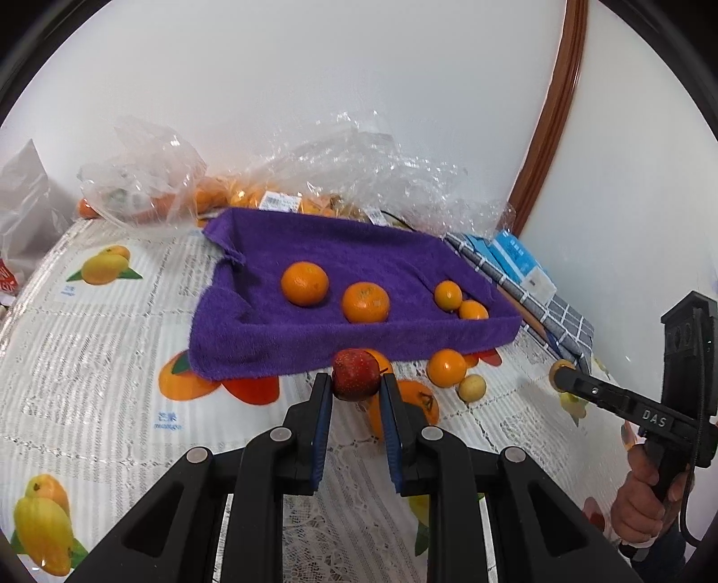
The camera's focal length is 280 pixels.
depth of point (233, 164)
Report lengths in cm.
around 38.3 centimeters
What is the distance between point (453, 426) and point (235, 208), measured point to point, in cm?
around 31.3 centimeters
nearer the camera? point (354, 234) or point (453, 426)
point (453, 426)
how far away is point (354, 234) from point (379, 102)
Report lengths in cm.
around 29.3 centimeters
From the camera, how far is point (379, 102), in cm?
around 40.6 centimeters
